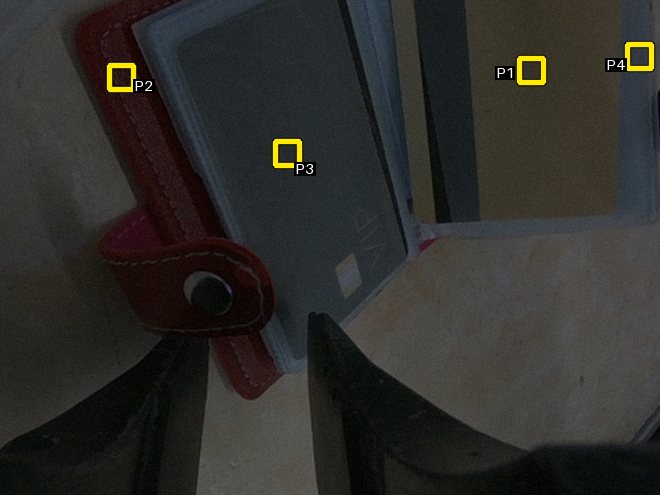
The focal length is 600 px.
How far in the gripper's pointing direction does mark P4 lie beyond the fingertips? 2 inches
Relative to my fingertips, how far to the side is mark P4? Right 4 inches
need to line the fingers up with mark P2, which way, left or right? Left
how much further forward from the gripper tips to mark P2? 1 inch
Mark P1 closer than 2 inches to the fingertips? No
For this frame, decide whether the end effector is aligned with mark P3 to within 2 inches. Yes
